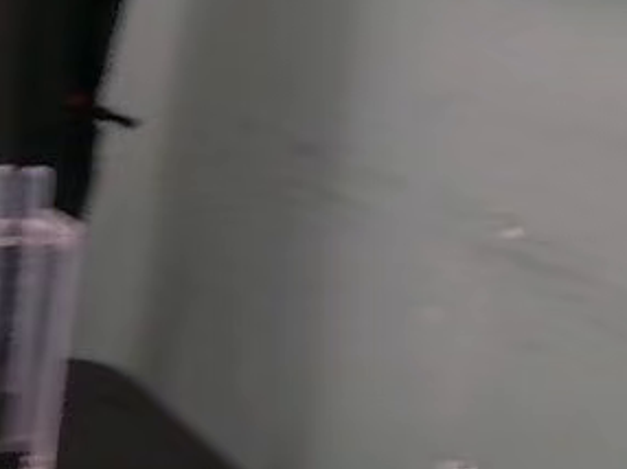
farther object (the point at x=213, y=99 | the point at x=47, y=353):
point at x=213, y=99
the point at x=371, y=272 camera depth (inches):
38.6
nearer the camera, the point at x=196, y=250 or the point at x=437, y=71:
point at x=437, y=71
